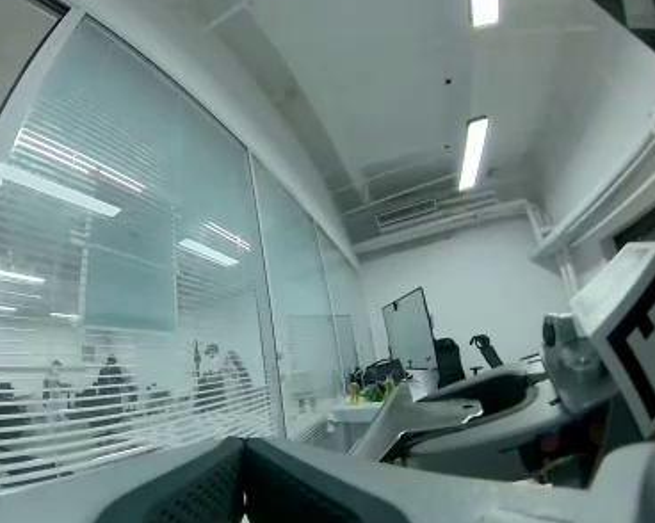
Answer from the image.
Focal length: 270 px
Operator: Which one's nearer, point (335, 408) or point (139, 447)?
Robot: point (139, 447)
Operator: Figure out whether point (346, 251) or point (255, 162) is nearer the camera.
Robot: point (255, 162)
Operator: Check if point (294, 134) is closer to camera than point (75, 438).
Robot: no
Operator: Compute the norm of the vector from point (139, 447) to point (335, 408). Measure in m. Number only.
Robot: 1.43
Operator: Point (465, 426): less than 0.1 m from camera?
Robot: no
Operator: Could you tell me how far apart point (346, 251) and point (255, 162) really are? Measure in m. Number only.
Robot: 2.26
